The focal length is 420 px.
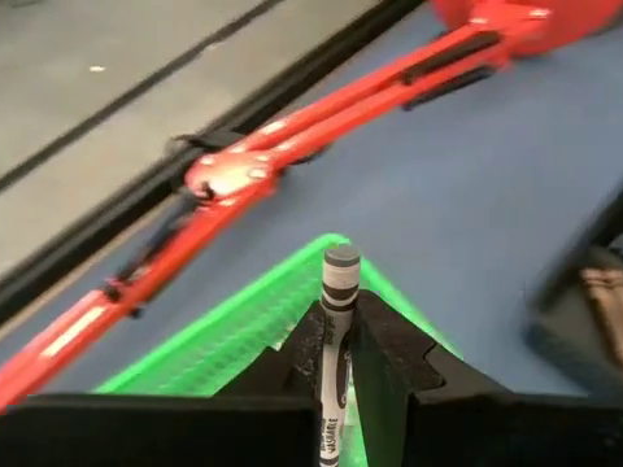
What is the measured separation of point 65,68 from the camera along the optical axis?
172.4 cm

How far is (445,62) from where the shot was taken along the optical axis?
0.924 feet

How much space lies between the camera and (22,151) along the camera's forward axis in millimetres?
1489

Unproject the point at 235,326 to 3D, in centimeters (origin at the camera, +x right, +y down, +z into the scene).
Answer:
(-4.0, 4.8, 21.6)

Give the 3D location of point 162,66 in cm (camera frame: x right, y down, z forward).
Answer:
(-61.0, -68.3, 167.9)

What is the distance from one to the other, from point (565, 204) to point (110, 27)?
2.109 metres

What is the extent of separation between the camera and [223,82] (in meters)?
1.607

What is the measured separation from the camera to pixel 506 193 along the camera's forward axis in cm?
30.2

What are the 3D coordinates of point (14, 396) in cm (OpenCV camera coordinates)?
(-14.6, 8.0, 19.4)

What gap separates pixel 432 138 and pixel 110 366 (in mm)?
279

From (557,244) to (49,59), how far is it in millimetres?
2126

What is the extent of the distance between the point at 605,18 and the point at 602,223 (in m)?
0.176

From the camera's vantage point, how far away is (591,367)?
20.1cm

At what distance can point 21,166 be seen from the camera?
145.0cm

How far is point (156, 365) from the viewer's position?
7.61 inches

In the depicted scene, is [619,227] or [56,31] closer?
[619,227]

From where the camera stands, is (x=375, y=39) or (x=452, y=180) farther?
(x=375, y=39)

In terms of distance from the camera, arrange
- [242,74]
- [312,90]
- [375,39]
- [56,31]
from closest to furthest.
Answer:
[312,90] < [375,39] < [242,74] < [56,31]

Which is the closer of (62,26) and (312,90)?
(312,90)

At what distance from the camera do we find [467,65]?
0.946 ft

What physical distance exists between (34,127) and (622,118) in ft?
5.968

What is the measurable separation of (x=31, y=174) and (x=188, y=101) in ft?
2.050

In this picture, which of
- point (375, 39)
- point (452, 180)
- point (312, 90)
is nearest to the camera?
point (452, 180)
